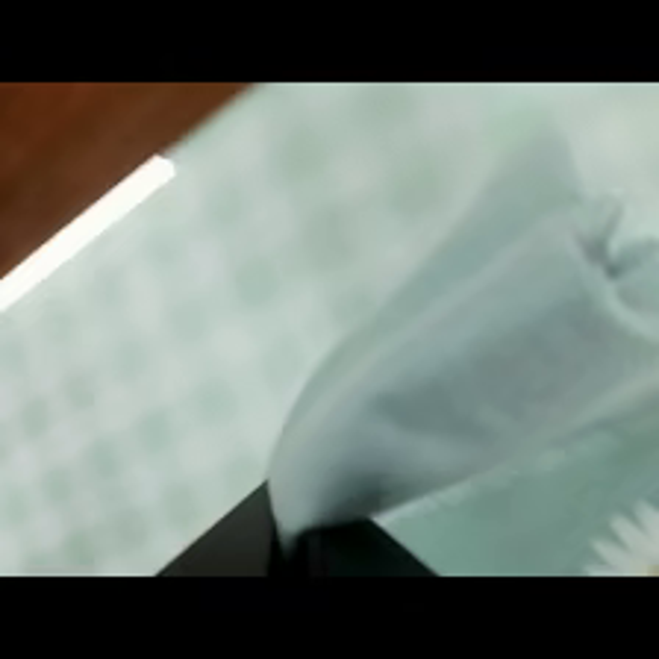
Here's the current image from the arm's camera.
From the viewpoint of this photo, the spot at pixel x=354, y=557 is 14.1 centimeters away.
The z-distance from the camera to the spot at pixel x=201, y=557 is 14.0 centimeters.
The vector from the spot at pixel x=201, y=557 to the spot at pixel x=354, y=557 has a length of 3.2 centimeters.
